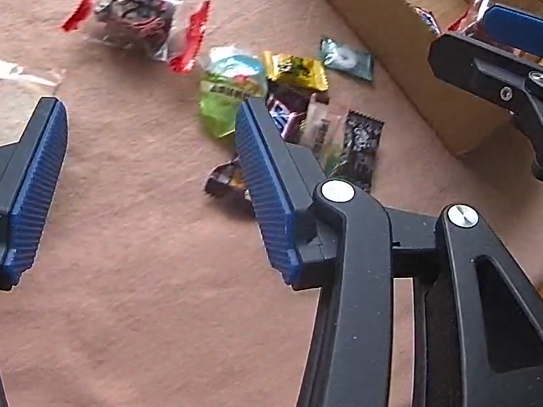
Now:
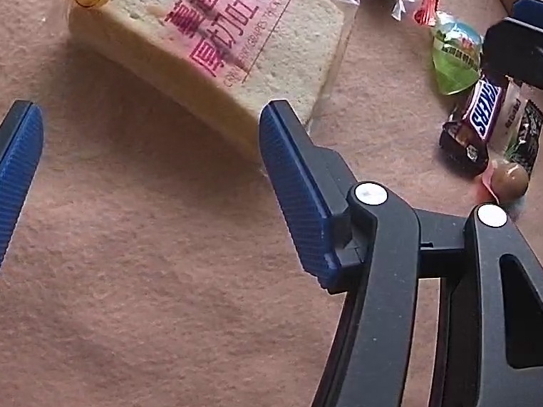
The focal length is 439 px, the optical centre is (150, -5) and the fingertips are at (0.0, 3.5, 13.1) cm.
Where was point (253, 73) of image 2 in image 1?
out of view
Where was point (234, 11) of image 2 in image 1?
out of view
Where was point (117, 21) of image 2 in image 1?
out of view
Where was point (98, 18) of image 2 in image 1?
out of view
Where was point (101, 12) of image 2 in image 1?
out of view
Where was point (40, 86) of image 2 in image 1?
out of view
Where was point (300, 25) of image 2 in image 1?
[2, 116]
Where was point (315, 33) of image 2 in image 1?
[16, 120]
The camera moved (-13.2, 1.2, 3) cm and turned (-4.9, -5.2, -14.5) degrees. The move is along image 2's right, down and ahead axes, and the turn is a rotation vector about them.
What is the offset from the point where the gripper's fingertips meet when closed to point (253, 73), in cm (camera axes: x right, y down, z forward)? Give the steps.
In image 1: out of view, so can't triangulate
Depth by eye ≈ 16.7 cm
Right of the camera = (x - centre x) × depth / focal length = (253 - 150) × 16.7 / 439 = 3.9 cm
Down from the camera = (y - centre y) × depth / focal length = (73 - (-5)) × 16.7 / 439 = 3.0 cm
Offset = (right, down, depth) - fingertips = (3.9, 3.0, 16.7) - (0.0, 3.5, 13.1) = (3.9, -0.5, 3.6) cm
Between the fingers? no
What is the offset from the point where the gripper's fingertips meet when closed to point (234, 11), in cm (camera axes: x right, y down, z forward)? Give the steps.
In image 1: out of view, so can't triangulate
Depth by eye ≈ 17.4 cm
Right of the camera = (x - centre x) × depth / focal length = (234 - 150) × 17.4 / 439 = 3.3 cm
Down from the camera = (y - centre y) × depth / focal length = (11 - (-5)) × 17.4 / 439 = 0.6 cm
Offset = (right, down, depth) - fingertips = (3.3, 0.6, 17.4) - (0.0, 3.5, 13.1) = (3.3, -2.9, 4.3) cm
Between the fingers? no
